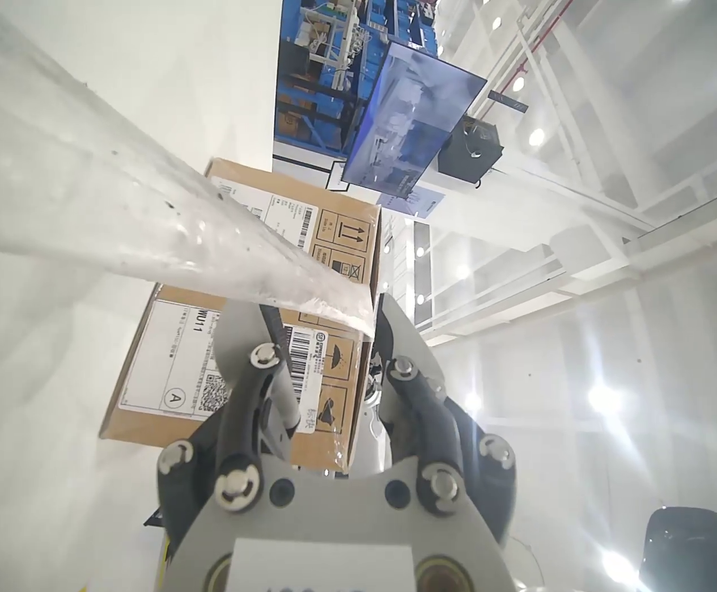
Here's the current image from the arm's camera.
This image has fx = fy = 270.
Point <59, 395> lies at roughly 0.11 meters from the camera.
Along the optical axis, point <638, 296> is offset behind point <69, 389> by 3.27 meters.
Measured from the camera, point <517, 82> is 4.36 meters away.
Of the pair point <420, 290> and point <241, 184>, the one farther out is point <420, 290>.
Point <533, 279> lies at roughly 4.42 meters from the camera.
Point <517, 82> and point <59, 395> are 6.16 meters apart.
